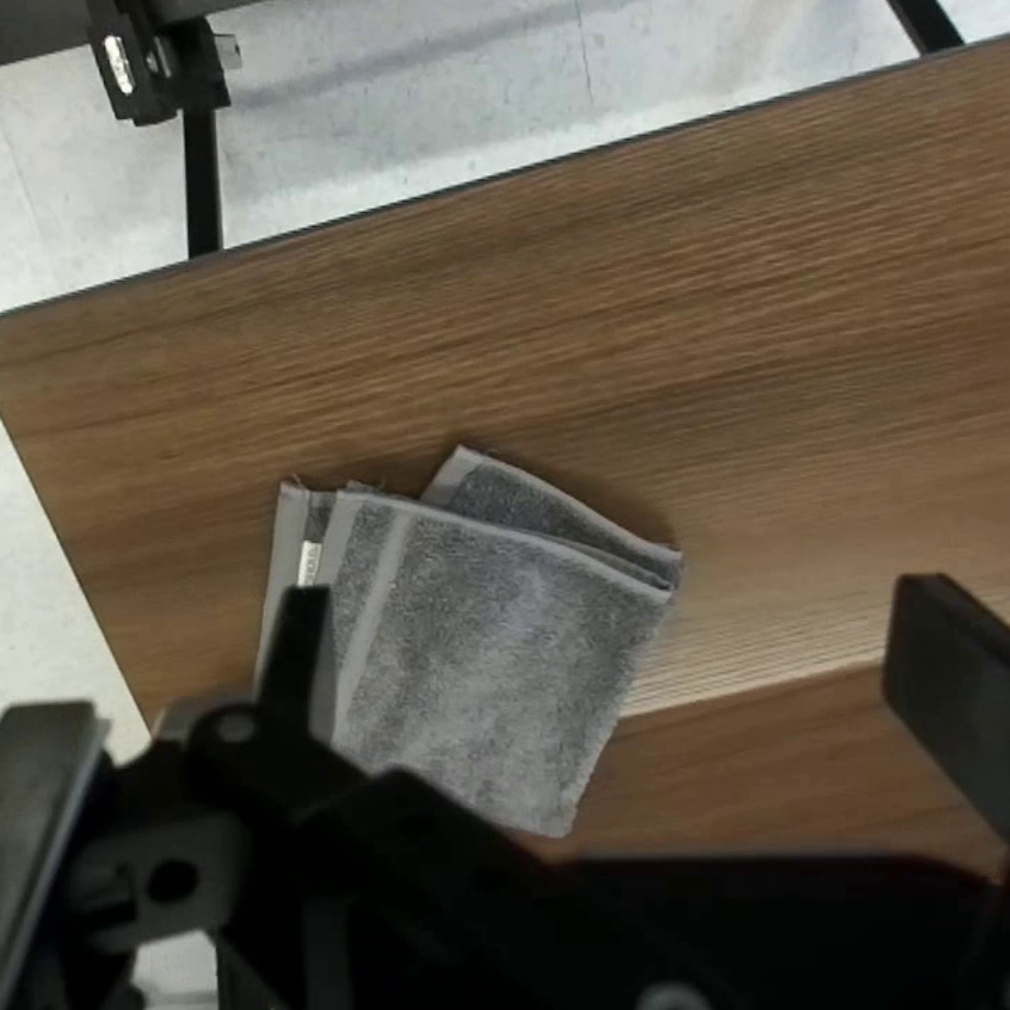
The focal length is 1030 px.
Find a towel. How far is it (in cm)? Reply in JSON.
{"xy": [498, 644], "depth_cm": 51.5}
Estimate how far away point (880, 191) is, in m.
0.43
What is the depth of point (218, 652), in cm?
53.1
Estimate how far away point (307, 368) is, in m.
0.47
